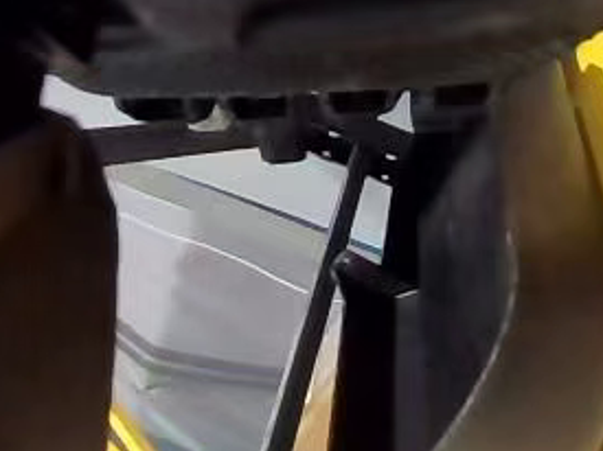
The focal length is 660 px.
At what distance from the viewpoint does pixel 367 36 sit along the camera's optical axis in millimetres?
63

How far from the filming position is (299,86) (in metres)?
0.08

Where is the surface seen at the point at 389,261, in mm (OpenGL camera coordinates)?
(42, -18, -325)

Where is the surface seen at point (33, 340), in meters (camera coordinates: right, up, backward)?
(-0.022, -0.009, -0.053)

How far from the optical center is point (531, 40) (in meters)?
0.07

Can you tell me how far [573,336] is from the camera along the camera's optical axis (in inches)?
6.40

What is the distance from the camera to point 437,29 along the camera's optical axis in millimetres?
64

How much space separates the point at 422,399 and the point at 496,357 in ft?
0.38

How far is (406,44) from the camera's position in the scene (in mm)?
67

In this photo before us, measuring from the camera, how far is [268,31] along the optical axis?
0.06m

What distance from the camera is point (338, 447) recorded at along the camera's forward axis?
25.8 cm

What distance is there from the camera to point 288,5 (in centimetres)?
5.7

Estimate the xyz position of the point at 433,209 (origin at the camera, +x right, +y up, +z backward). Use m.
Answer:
(0.059, 0.007, -0.303)
